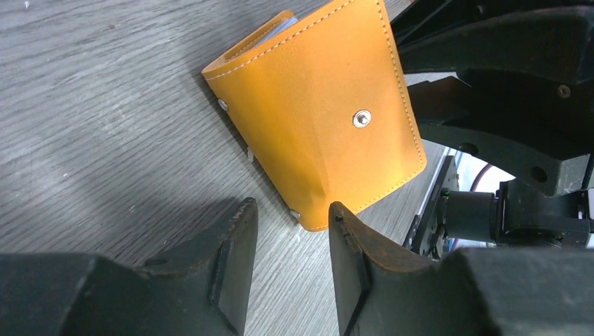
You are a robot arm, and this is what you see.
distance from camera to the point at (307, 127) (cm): 13.1
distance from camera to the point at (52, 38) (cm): 9.1
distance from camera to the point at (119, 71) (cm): 10.5
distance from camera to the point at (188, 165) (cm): 12.7
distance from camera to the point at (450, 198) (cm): 38.7
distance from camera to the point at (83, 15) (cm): 9.7
